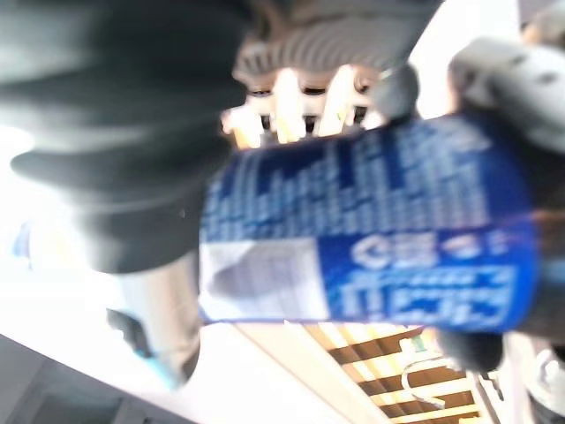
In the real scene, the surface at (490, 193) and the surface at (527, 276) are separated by 2.1 cm, point to point.
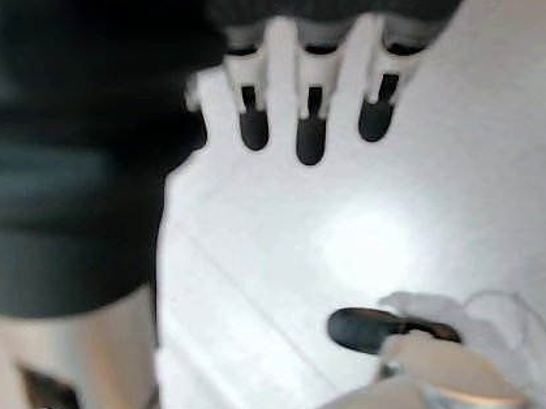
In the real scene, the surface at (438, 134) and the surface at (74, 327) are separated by 67.0 cm, point to point.
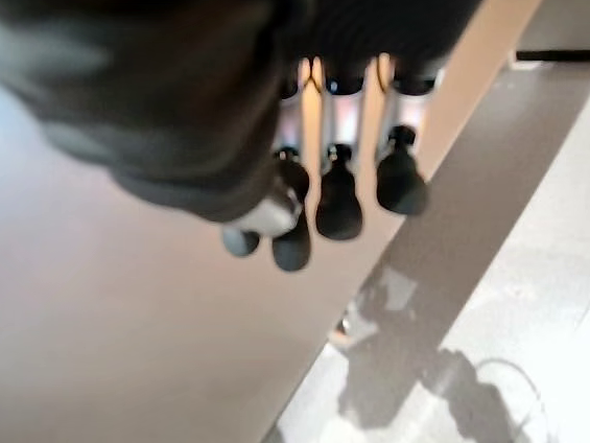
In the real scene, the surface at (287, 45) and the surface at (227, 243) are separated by 8.5 cm, point to point.
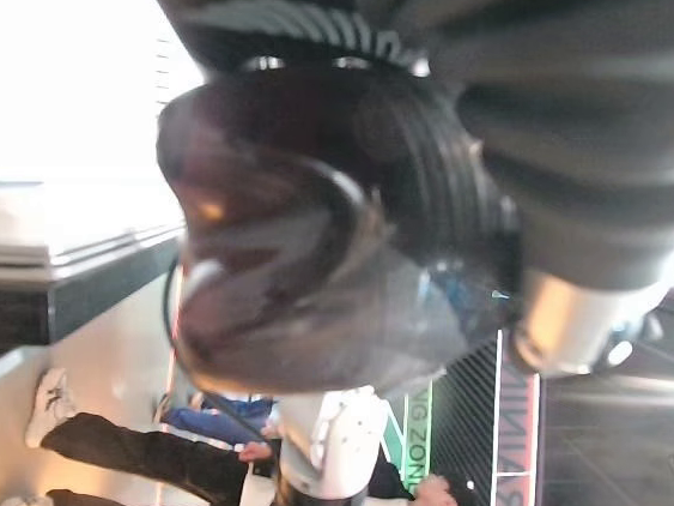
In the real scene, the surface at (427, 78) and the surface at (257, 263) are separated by 6.2 cm, point to point.
